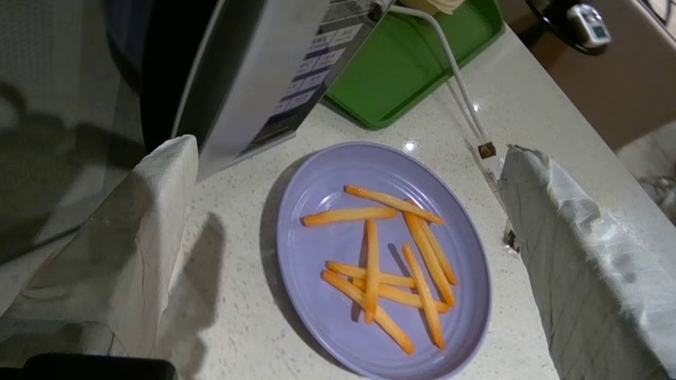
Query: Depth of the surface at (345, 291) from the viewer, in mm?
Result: 336
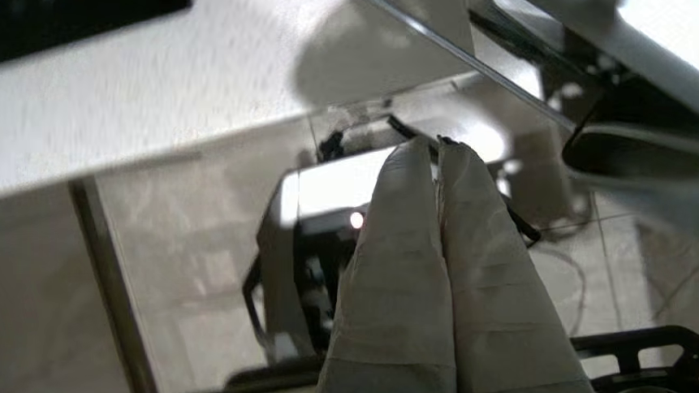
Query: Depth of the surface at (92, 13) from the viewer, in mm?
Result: 415
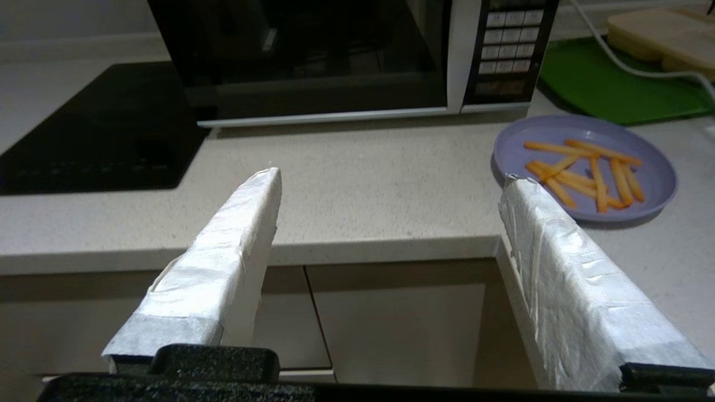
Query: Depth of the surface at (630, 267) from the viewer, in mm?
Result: 329
